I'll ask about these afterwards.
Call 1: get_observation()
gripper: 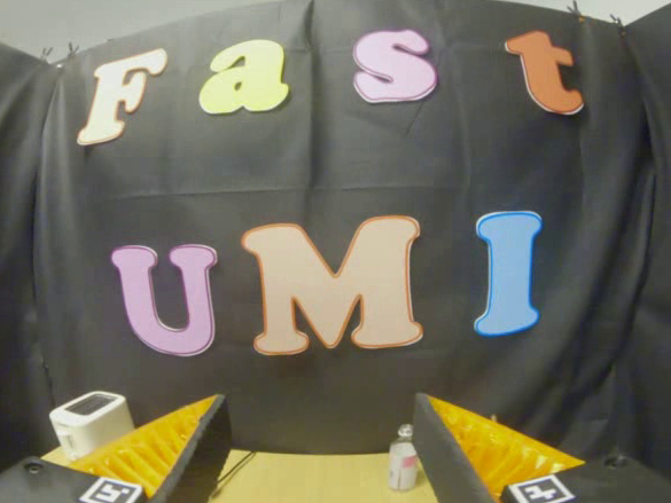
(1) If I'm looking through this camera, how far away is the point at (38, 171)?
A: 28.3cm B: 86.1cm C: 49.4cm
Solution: B
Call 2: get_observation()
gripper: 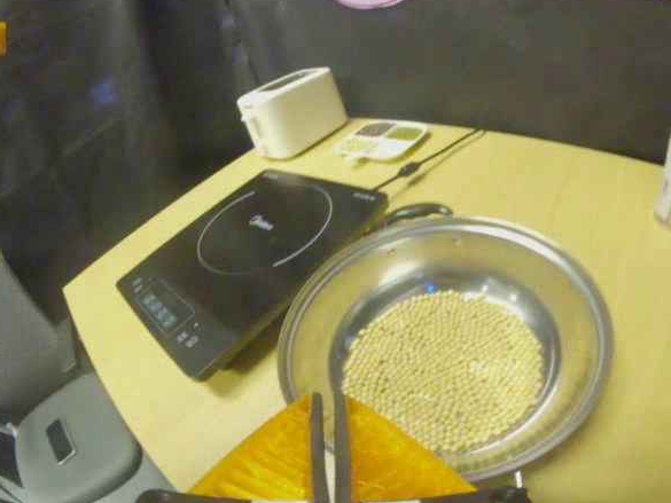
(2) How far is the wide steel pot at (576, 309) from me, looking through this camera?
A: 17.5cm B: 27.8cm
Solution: B
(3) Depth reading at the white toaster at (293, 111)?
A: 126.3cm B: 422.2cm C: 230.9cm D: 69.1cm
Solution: D
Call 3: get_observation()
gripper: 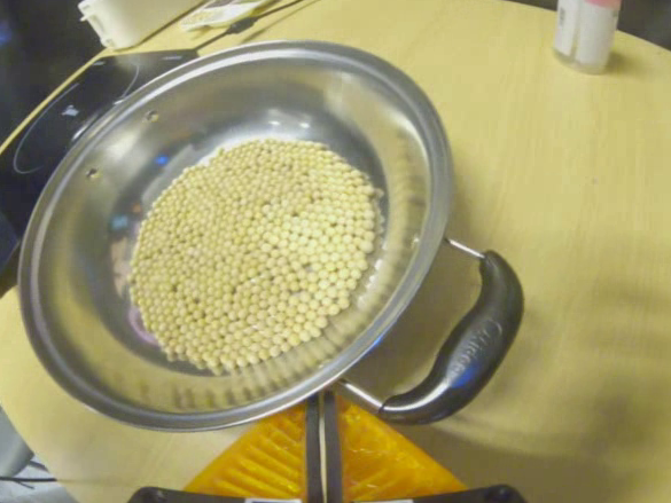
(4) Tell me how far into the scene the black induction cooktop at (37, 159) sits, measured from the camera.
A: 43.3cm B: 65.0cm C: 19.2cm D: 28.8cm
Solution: D
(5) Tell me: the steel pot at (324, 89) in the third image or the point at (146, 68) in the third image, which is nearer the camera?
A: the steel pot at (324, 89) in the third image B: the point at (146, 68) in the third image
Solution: A
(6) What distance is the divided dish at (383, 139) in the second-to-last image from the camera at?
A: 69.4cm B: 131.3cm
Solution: A
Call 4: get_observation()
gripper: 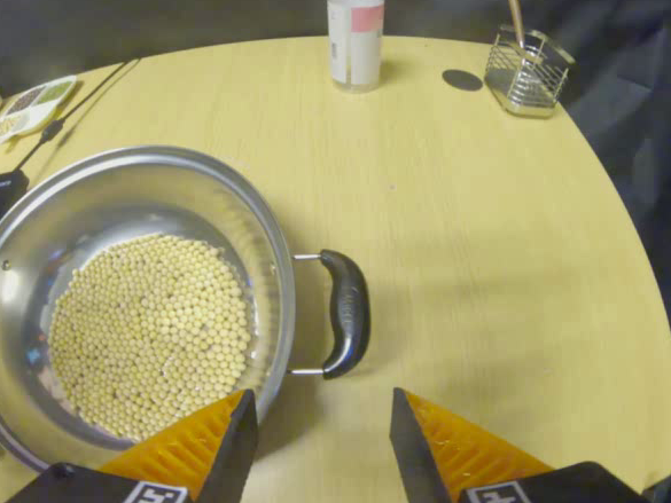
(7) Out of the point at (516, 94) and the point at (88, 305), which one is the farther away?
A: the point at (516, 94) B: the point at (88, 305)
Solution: A
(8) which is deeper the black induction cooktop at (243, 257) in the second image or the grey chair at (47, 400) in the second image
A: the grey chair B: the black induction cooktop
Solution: A
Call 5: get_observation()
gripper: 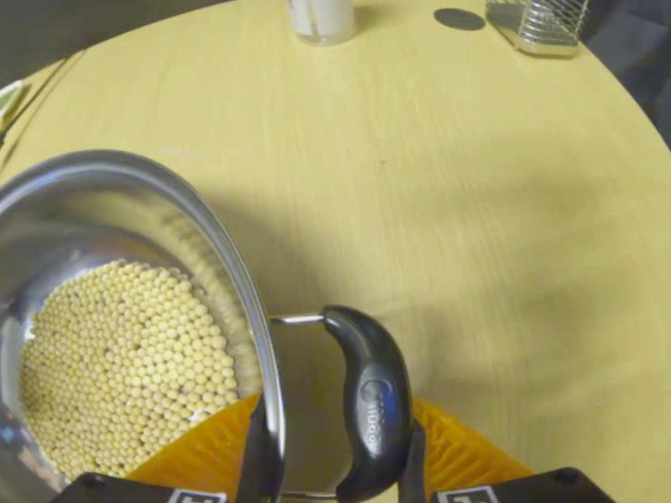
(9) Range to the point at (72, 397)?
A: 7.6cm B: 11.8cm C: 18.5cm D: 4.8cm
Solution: C
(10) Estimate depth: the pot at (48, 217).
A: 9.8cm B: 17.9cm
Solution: B
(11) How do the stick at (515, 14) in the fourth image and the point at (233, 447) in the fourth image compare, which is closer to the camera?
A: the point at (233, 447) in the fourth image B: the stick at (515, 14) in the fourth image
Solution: A
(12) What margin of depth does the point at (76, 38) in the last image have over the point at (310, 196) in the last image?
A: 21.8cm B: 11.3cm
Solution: B
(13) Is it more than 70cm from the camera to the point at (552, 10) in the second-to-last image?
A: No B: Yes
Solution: A
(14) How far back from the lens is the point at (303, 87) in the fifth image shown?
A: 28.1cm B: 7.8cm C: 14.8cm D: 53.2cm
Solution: A
